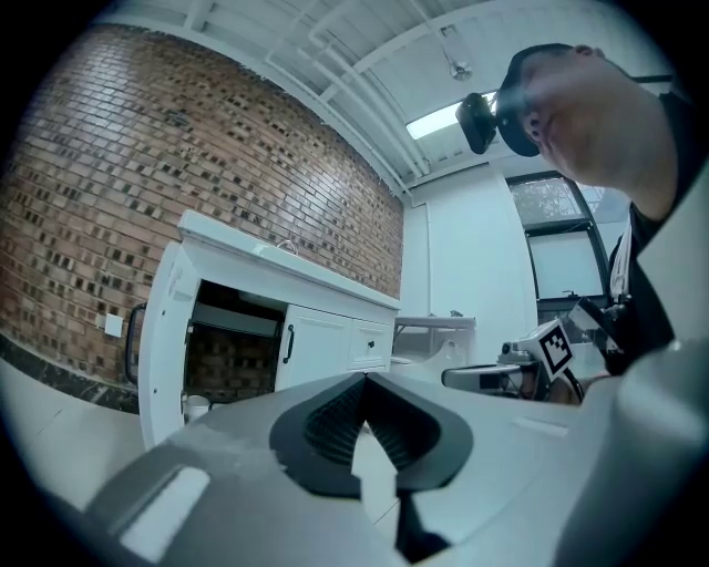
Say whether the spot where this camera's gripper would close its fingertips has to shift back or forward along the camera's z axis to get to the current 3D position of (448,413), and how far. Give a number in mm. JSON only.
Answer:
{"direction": "back", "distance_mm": 56}

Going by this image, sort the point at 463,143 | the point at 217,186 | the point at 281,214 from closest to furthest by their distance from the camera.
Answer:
the point at 217,186 → the point at 281,214 → the point at 463,143

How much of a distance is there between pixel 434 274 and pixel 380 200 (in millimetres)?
1030

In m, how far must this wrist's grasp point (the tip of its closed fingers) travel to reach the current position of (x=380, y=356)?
0.810

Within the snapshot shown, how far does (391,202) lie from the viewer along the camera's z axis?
6.511ft

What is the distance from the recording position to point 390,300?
878 millimetres

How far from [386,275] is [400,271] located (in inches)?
12.59

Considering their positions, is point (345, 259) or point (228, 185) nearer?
point (228, 185)

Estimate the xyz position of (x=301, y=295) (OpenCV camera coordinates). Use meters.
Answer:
(-0.186, 0.034, 0.549)

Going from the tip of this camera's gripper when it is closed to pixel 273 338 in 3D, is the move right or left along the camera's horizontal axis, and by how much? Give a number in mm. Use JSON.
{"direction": "left", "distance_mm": 268}

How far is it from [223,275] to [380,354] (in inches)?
30.73

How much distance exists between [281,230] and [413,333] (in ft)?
4.938

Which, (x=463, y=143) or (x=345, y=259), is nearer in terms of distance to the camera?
(x=345, y=259)

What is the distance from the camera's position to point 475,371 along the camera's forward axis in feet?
0.964

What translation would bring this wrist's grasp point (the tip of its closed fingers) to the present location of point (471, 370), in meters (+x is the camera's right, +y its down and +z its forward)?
(0.248, 0.138, 0.197)

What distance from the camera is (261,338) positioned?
451 millimetres

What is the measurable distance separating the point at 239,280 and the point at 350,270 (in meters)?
1.005

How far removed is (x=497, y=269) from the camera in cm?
128.0

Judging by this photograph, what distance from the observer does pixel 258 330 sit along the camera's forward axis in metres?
0.446

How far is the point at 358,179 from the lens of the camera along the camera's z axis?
1554 millimetres

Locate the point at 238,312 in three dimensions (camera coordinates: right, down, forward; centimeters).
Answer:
(-33.1, 7.8, 40.9)

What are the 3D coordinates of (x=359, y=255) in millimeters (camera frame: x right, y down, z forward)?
(24, -264, 1460)

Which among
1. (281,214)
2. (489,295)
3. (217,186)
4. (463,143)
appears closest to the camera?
(217,186)

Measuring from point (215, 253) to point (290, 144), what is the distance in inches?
47.69

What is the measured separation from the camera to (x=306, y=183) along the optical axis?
3.661ft

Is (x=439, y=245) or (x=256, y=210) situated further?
(x=439, y=245)

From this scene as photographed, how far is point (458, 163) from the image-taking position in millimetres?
1722
